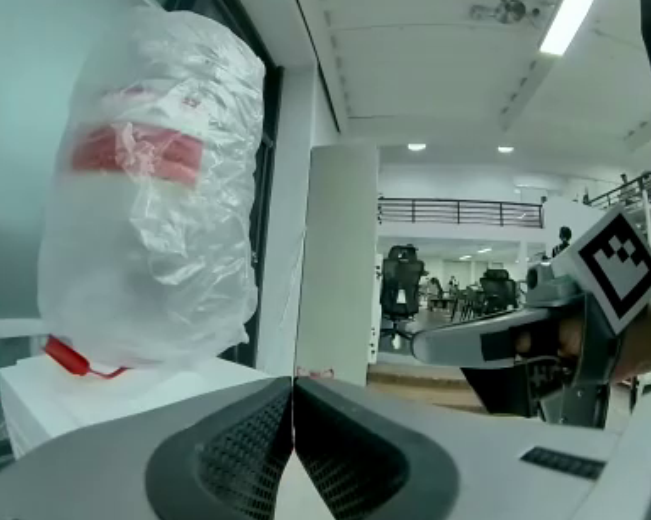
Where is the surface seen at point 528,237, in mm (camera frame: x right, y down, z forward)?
(3815, -389, 4270)

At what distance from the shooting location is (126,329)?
0.209 metres

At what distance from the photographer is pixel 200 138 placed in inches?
9.71

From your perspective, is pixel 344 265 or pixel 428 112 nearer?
pixel 344 265

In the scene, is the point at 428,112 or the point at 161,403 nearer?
the point at 161,403

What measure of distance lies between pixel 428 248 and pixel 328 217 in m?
3.716

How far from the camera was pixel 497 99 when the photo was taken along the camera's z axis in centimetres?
232.3

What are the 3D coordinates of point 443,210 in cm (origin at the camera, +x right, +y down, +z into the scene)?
(222.7, -91.0, 465.8)

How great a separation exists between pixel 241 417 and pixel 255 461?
0.022 m

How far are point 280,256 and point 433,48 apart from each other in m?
2.219

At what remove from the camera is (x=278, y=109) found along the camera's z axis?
1751mm

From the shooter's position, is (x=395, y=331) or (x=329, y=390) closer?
(x=329, y=390)

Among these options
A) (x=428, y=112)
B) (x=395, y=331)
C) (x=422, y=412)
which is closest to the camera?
(x=422, y=412)

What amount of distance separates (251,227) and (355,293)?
78.3cm

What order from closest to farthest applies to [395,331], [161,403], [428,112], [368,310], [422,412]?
1. [422,412]
2. [161,403]
3. [368,310]
4. [428,112]
5. [395,331]

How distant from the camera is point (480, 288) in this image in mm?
3571

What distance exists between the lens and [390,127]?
292.4 centimetres

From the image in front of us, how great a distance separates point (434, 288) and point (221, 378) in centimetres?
488.2

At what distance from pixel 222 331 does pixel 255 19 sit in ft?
6.589

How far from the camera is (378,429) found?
0.068 m

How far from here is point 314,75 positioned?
69.24 inches

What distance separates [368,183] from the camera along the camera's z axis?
5.204ft

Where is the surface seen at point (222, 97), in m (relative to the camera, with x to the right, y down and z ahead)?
(-0.123, -0.205, 0.270)
